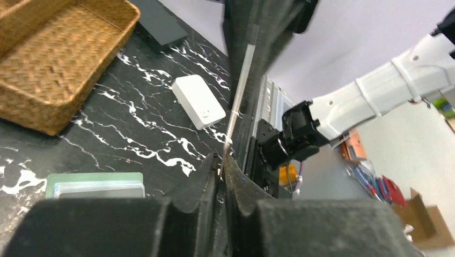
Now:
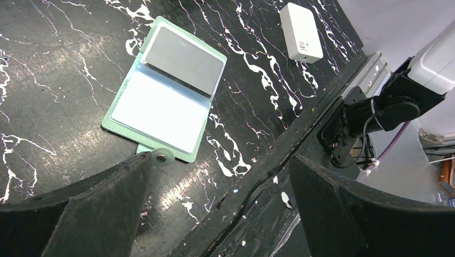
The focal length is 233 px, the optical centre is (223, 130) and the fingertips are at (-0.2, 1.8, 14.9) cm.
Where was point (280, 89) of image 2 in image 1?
[202, 166]
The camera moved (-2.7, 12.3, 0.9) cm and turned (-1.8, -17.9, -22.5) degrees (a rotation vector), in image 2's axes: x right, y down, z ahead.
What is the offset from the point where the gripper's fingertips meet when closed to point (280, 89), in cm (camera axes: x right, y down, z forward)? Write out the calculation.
Same point in image 1: (202, 166)
Lens distortion: small
Without the rotation = (202, 166) rotated by (1.8, 17.9, 22.5) degrees = (263, 162)
Parallax in y = 162 − 89 = 73 px
Pixels from centre = 162 − 130 = 32 px
Depth = (focal length × move down − pixels from centre × move ahead) / parallax = (233 × 12.3 − 32 × 0.9) / 73 = (2865.9 − 28.8) / 73 = 2837.1 / 73 = 38.9 cm
Right of the camera ≈ 9.7 cm
Down from the camera ≈ -7.0 cm
Offset = (right, down, depth) − fingertips = (9.7, -7.0, 38.9) − (-0.2, 1.8, 14.9) = (9.9, -8.8, 24.0) cm
Between the fingers? no
